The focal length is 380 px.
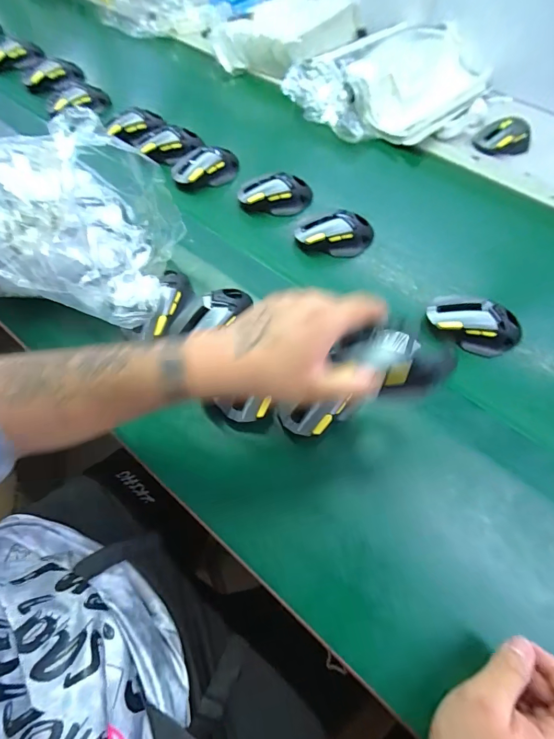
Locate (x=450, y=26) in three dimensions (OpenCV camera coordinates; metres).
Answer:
(0.332, -0.657, 0.722)

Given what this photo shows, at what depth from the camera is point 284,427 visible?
42.8 cm

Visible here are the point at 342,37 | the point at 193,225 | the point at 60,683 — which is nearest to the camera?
the point at 60,683

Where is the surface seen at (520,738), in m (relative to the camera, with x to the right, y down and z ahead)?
(0.165, 0.250, 0.255)

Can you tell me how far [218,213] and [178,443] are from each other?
380 millimetres

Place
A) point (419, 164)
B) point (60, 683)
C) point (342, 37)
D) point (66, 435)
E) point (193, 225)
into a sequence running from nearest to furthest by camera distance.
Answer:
1. point (60, 683)
2. point (66, 435)
3. point (193, 225)
4. point (419, 164)
5. point (342, 37)

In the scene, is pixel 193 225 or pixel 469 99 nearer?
pixel 193 225

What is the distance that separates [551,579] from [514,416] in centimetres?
16.8

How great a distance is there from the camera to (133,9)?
2.733 feet

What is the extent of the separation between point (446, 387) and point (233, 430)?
0.252 meters

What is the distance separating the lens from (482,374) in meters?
0.461

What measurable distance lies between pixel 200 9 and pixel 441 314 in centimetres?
93.8

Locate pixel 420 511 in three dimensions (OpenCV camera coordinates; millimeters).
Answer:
(147, 145, 384)

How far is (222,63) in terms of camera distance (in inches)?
31.16

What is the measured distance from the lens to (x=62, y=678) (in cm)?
27.5

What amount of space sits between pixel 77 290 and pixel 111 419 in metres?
0.206

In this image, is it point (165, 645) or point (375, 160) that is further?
point (375, 160)

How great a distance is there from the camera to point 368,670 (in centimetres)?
32.8

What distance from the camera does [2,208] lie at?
454 millimetres

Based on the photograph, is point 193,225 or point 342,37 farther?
point 342,37

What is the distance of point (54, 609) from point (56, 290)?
1.097ft

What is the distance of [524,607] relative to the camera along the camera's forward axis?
1.136 ft

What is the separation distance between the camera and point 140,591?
41.1 cm
